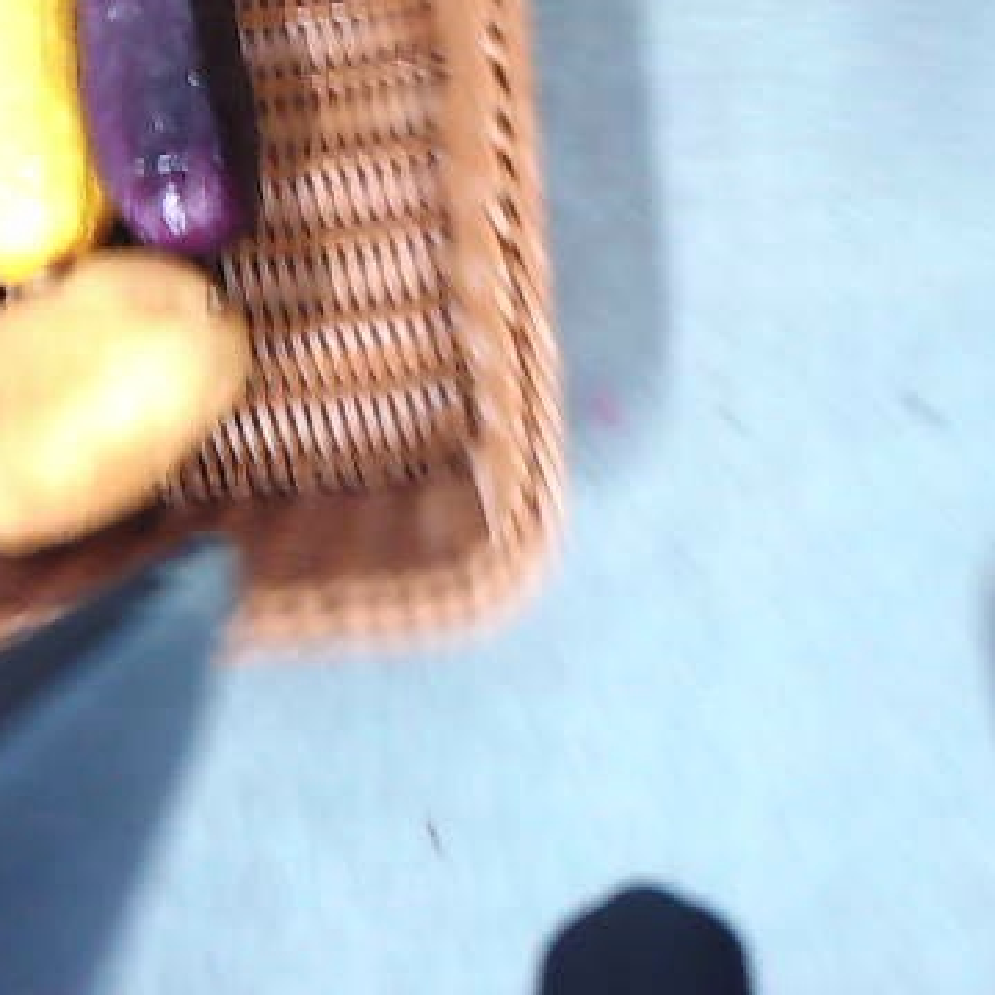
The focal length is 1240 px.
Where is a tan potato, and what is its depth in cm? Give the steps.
Pixel: (70, 402)
Edges: (26, 296), (145, 502)
Size in pixels = sqrt((145 - 26)^2 + (502 - 296)^2) = 238 px
True size ≈ 5.9 cm
Distance = focal length * true size / size in pixels = 1240 * 5.9 / 238 = 30.7 cm
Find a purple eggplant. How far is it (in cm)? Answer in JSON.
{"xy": [161, 70], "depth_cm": 31.8}
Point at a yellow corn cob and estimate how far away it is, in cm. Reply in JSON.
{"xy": [15, 181], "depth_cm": 31.7}
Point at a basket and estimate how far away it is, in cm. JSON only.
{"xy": [382, 468], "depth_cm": 35.1}
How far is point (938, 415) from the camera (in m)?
0.34
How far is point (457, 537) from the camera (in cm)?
31.1
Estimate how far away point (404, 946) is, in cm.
5.5
